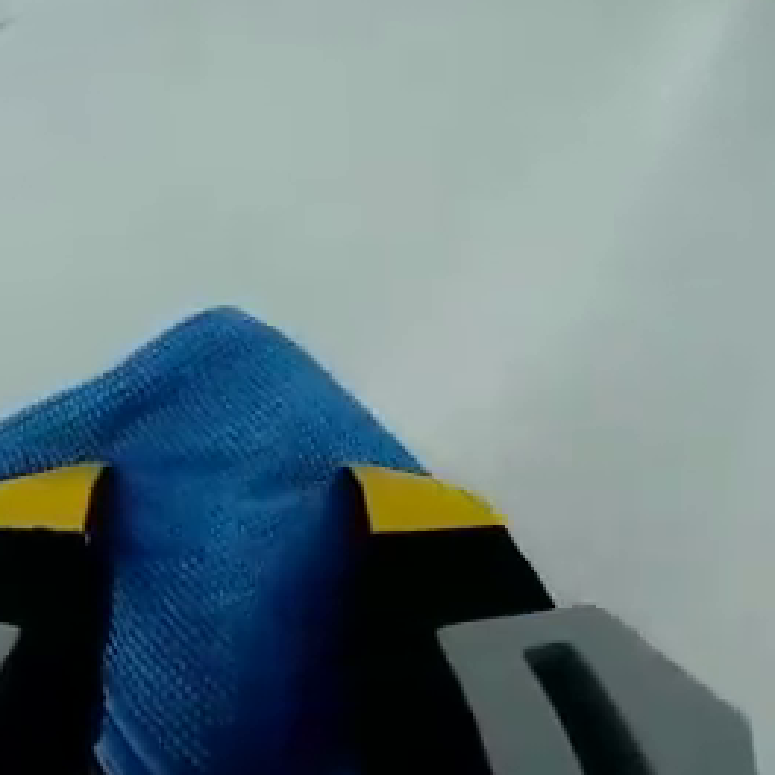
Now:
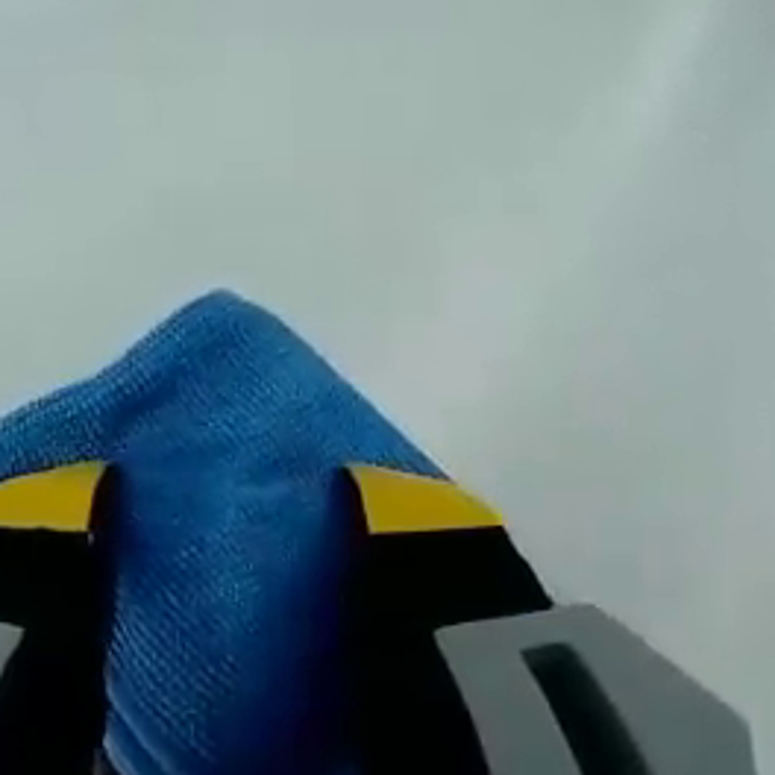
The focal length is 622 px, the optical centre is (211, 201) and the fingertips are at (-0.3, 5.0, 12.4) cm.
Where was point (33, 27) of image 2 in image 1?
[67, 30]
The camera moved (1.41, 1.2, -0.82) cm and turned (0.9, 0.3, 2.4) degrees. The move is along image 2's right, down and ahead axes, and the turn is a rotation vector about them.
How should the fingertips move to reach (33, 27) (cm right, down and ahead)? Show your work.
Match in image 1: (67, 30)
Lens distortion: too large to triangulate
Depth ≈ 29.2 cm
Right of the camera ≈ -8.8 cm
Down from the camera ≈ -8.6 cm
From the fingertips = (right, down, depth) - fingertips = (-8.8, -8.6, 29.2) - (-0.3, 5.0, 12.4) = (-8.5, -13.6, 16.8) cm
Would the fingertips close on that exact spot? no
